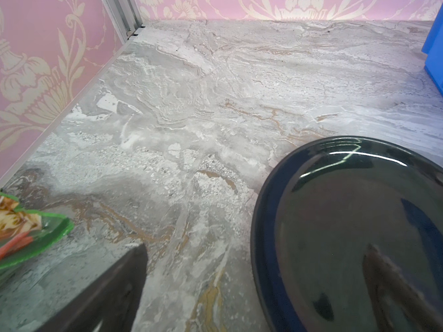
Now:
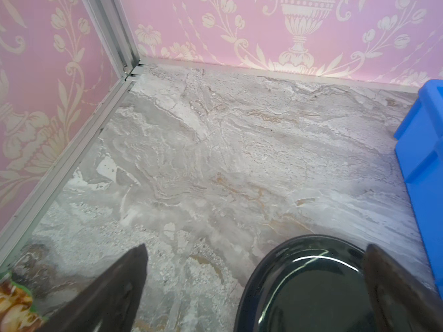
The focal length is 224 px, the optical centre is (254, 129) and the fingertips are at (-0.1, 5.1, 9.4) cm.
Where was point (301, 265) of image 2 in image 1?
[325, 164]
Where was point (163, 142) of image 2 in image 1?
[166, 78]
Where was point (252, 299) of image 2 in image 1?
[269, 198]
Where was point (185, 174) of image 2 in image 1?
[190, 102]
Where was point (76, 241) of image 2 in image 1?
[73, 164]
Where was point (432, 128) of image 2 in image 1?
out of view
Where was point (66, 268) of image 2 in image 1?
[61, 188]
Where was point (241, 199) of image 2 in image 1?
[253, 120]
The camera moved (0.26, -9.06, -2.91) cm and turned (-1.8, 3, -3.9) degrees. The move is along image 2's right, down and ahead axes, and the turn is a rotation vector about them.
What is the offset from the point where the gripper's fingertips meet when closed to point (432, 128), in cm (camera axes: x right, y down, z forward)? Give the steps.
Same point in image 1: out of view, so can't triangulate
Depth by eye ≈ 22.1 cm
Right of the camera = (x - centre x) · depth / focal length = (432 - 254) · 22.1 / 224 = 17.6 cm
Down from the camera = (y - centre y) · depth / focal length = (128 - 129) · 22.1 / 224 = -0.1 cm
Offset = (right, down, depth) - fingertips = (17.6, -0.1, 22.1) - (-0.1, 5.1, 9.4) = (17.7, -5.2, 12.7) cm
Would the fingertips close on that exact spot? no
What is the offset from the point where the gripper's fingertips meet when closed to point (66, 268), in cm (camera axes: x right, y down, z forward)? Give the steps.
Same point in image 1: (61, 188)
Lens distortion: small
Corrected for the turn = (61, 188) rotated by (1.8, -3, 3.9) degrees = (38, 169)
Disparity in y = 169 - 268 = -99 px
Pixels from centre = 169 - 129 = 40 px
Depth = (focal length · move down - pixels from centre · move ahead) / disparity = (224 · (-9.06) - 40 · (-2.91)) / (-99) = (-2029.44 - (-116.4)) / (-99) = -1913.04 / (-99) = 19.3 cm
Right of the camera ≈ -16.3 cm
Down from the camera ≈ 11.3 cm
Offset = (right, down, depth) - fingertips = (-16.3, 11.3, 19.3) - (-0.1, 5.1, 9.4) = (-16.2, 6.2, 9.9) cm
Would the fingertips close on that exact spot? no
